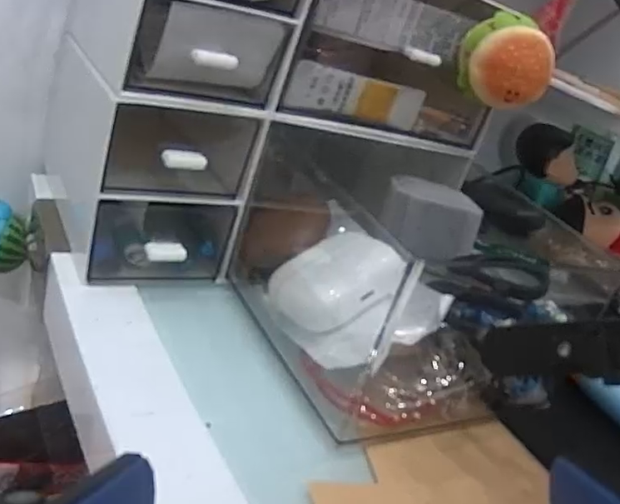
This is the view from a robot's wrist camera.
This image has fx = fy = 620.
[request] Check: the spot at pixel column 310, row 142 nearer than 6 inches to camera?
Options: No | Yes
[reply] No
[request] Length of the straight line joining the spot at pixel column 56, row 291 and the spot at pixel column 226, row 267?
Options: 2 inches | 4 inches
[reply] 4 inches
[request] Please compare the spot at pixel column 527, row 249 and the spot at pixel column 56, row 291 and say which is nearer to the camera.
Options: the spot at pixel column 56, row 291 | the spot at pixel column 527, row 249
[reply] the spot at pixel column 56, row 291
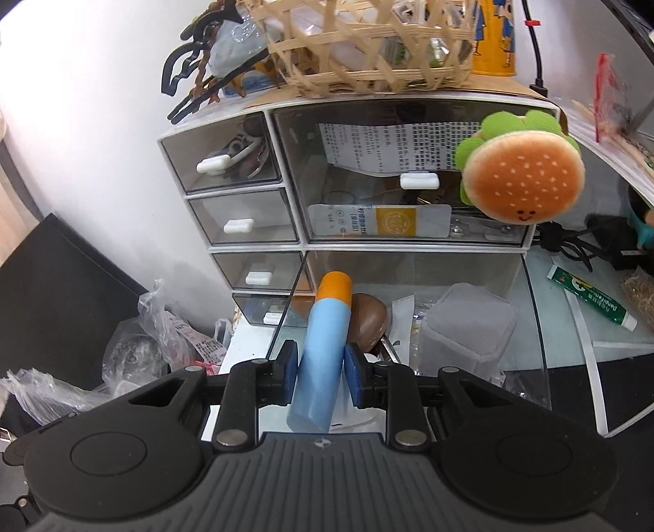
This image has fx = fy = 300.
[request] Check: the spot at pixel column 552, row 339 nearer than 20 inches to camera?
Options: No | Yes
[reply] Yes
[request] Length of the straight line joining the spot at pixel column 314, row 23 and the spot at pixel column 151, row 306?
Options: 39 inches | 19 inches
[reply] 19 inches
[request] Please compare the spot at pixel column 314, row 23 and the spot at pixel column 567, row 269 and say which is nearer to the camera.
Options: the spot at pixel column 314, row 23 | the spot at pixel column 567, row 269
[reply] the spot at pixel column 314, row 23
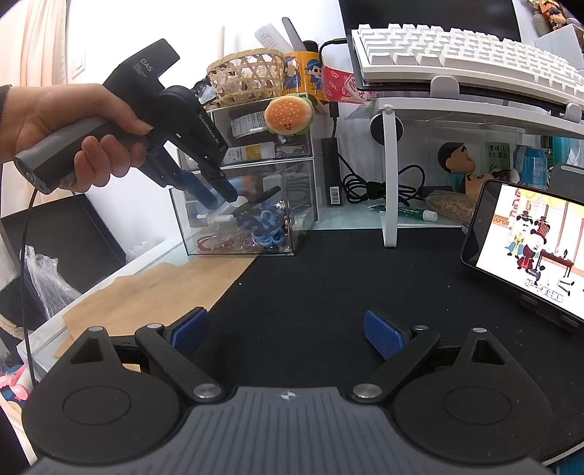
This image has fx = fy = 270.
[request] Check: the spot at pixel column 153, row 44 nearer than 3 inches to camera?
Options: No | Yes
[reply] No
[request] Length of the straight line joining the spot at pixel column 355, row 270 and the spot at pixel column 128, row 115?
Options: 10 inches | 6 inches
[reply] 10 inches
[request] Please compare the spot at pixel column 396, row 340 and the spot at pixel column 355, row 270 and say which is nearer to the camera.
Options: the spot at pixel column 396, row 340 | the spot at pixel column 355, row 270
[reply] the spot at pixel column 396, row 340
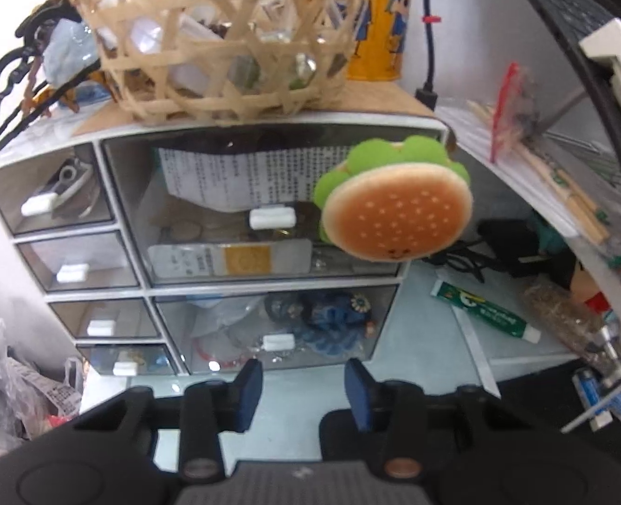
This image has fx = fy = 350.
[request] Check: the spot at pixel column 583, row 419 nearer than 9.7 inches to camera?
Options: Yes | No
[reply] Yes
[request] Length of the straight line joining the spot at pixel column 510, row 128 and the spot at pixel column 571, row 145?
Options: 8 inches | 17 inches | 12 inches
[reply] 8 inches
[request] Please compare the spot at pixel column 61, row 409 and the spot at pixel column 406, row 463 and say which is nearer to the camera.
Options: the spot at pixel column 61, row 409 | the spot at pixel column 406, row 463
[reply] the spot at pixel column 406, row 463
